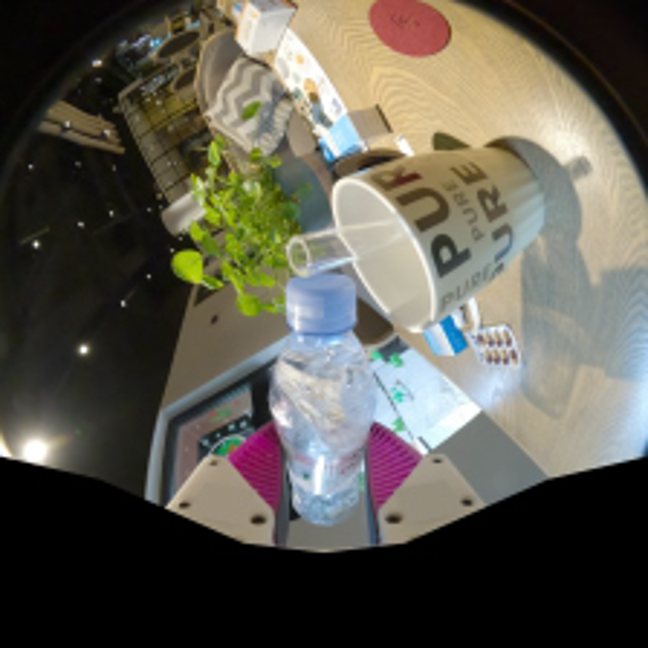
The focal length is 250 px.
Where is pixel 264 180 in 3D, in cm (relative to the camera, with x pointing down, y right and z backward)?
(-19.3, -8.3, -29.9)

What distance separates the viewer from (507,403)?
261mm

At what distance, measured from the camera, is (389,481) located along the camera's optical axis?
83mm

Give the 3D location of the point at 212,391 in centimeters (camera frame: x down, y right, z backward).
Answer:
(54.2, -88.3, -178.7)

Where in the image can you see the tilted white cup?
[406, 238]

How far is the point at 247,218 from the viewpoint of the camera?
1.007 feet

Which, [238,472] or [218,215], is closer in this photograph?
[238,472]

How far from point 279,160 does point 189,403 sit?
2.00 metres

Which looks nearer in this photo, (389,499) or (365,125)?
(389,499)

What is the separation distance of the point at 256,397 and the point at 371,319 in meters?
0.91

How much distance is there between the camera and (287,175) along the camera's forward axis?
0.30m

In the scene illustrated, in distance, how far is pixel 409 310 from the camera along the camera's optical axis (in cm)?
13.1

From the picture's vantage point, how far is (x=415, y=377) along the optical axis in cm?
135.9

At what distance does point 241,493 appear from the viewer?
0.07 meters

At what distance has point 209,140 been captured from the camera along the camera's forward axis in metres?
4.21

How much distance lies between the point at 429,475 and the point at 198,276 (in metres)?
0.33

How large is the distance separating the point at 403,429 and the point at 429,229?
1.14 m

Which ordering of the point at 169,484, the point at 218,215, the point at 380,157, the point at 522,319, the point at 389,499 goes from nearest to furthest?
the point at 389,499 → the point at 380,157 → the point at 522,319 → the point at 218,215 → the point at 169,484

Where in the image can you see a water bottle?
(328, 406)
